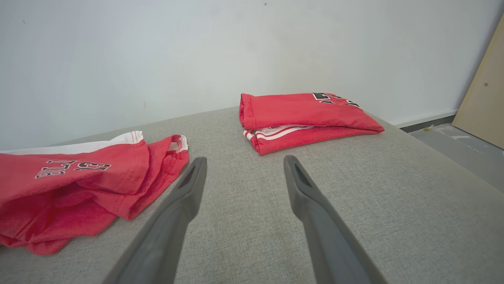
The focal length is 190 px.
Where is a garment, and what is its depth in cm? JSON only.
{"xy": [79, 185], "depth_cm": 19.0}
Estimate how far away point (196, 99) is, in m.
0.574
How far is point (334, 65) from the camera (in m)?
0.610
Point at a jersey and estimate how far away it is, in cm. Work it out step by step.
Position in the image: (303, 118)
Edge pixels: (241, 124), (378, 123)
Apparent span = sqrt((378 - 241)^2 + (124 - 123)^2) = 137 px
True span: about 21.3 cm
Depth = focal length * true span / apparent span = 190 * 21.3 / 137 = 29.5 cm
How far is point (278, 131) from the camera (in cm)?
28.4
